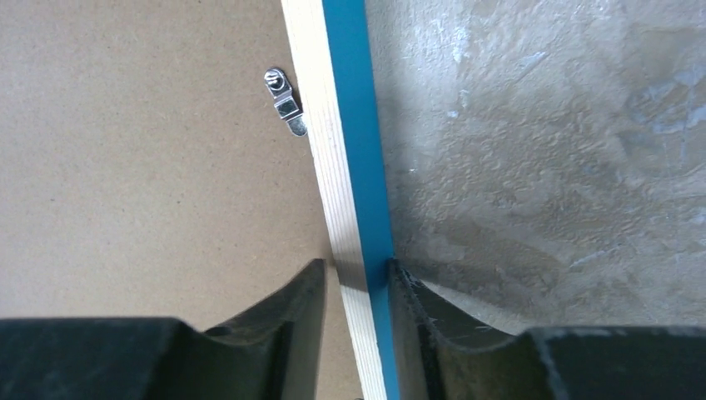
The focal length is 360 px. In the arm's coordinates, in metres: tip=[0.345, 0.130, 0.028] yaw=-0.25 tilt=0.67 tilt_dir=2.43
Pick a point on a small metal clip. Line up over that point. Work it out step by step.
Small metal clip: at (287, 108)
Where the gripper would land: (355, 269)
Offset right in the image ≈ -0.031 m
Offset up in the image ≈ 0.061 m
Image right, in the arm's axes = (cos(yaw), sin(yaw)) = (cos(-0.25), sin(-0.25)) = (0.969, -0.247)
Image up, in the arm's axes = (-sin(yaw), cos(yaw)) = (0.247, 0.969)
Move = offset right × image right + offset up × image up = -0.031 × (0.969, -0.247) + 0.061 × (0.247, 0.969) = (-0.015, 0.067) m
New position = tip + move = (0.345, 0.130) + (-0.015, 0.067) = (0.330, 0.197) m
Distance to move = √((-0.015)² + 0.067²) = 0.069 m
Already lined up (within 0.02 m)? 0.069 ≥ 0.02, so no
